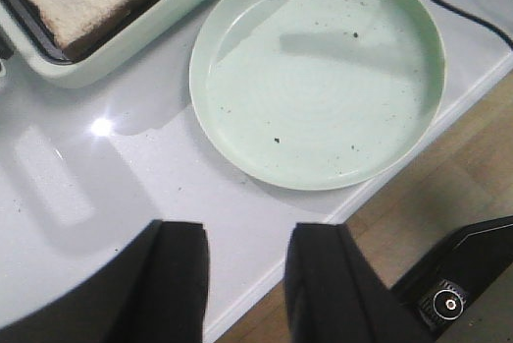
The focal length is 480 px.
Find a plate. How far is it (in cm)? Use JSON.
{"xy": [317, 68], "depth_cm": 37.1}
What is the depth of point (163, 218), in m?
0.359
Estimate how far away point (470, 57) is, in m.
0.358
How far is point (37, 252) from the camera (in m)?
0.366
